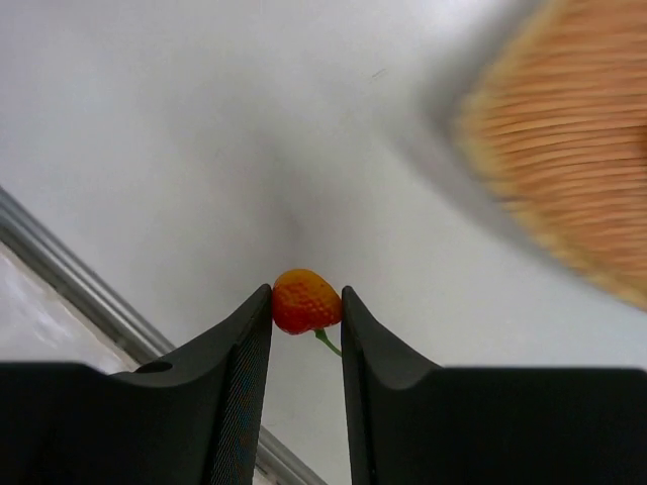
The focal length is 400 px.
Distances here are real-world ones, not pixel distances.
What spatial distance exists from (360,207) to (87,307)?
0.623 ft

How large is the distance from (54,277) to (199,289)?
9.6 cm

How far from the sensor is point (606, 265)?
183 mm

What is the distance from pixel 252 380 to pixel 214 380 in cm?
3.6

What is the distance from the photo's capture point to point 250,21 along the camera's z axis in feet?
0.596

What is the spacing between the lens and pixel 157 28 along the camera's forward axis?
0.614ft

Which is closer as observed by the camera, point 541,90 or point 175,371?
point 175,371

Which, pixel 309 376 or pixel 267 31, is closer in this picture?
pixel 267 31

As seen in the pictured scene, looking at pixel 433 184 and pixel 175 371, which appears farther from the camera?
pixel 433 184

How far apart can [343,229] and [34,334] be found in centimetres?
22.5

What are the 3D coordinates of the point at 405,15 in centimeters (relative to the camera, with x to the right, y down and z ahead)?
(3.6, -10.3, 17.3)

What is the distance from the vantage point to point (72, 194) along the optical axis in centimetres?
22.7

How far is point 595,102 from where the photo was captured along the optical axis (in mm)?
168

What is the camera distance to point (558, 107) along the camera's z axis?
16.8cm

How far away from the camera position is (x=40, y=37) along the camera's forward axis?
195mm

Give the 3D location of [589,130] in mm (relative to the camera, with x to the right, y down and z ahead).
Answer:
(116, -52, 171)

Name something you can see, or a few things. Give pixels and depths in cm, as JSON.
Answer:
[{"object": "bowl", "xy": [566, 151], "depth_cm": 17.2}]

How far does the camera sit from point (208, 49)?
0.617 feet
